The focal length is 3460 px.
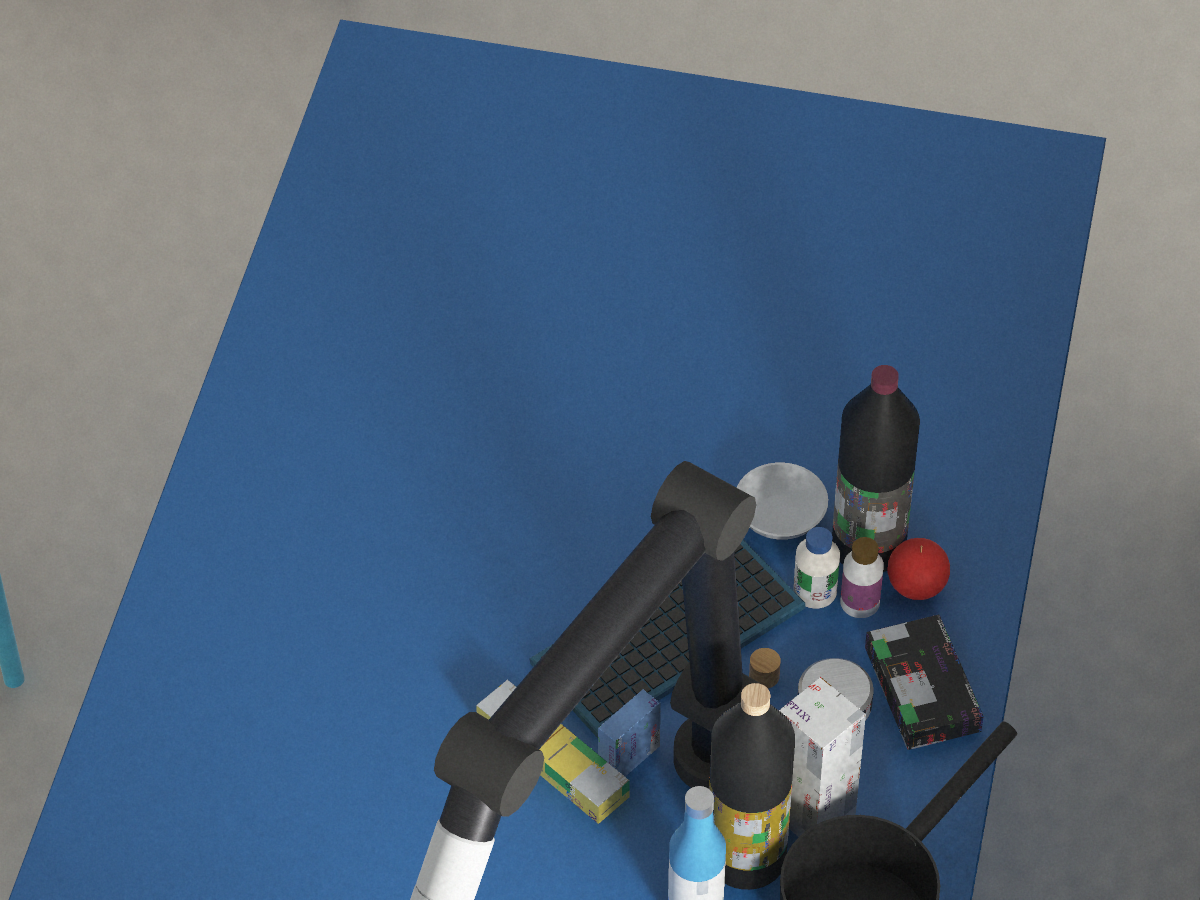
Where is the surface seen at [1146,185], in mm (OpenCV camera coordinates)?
(832, -402, 5271)

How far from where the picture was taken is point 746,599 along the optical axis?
4.009 m

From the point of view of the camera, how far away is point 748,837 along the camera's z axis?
3.702m

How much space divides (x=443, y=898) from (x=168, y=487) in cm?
95.6

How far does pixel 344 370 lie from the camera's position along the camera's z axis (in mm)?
4247

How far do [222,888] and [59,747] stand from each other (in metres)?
0.910

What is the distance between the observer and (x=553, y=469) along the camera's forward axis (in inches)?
163.38

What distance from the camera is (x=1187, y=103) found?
537.8 centimetres

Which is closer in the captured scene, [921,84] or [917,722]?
[917,722]

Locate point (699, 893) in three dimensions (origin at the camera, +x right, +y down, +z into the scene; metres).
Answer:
(0.106, 0.471, 3.677)

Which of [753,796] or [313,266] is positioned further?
[313,266]

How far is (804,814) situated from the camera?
3.783 meters

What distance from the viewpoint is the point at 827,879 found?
149.18 inches

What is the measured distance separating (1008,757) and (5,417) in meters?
1.520

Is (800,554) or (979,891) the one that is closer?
(800,554)

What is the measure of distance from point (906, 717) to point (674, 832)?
1.191 ft

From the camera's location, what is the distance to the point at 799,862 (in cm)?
375.0

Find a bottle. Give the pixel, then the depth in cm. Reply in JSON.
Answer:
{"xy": [817, 568], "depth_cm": 396.4}
